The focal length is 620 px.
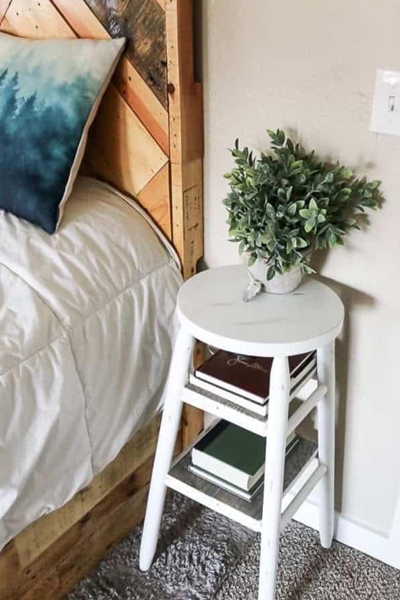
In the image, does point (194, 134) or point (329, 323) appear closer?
point (329, 323)

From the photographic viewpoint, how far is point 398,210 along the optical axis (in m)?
1.11

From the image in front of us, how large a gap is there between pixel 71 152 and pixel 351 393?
0.76 m

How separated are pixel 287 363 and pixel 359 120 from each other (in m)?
0.44

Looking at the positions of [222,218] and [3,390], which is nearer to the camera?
[3,390]

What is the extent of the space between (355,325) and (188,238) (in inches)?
15.6

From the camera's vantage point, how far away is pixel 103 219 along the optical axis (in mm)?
1255

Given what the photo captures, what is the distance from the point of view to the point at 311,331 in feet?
3.45

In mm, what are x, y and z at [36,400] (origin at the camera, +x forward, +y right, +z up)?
(1037, -273, -168)

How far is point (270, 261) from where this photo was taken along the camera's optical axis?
1.11m

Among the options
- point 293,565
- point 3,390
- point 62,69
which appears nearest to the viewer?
point 3,390

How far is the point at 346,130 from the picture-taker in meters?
1.11

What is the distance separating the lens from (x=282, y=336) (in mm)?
1033

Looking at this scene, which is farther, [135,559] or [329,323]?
[135,559]

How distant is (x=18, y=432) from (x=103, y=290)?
0.99ft

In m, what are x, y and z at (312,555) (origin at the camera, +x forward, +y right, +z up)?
(1.44, 0.26, -0.59)

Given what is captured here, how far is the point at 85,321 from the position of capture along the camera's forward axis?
1123mm

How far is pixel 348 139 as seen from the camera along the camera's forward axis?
3.65 ft

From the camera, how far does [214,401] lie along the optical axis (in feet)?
3.72

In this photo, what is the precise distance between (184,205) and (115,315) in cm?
29

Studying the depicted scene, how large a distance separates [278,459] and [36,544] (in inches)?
19.9

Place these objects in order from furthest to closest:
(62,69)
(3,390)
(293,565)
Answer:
(293,565) → (62,69) → (3,390)

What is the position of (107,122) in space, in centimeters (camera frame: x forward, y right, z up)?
(132, -20, 38)
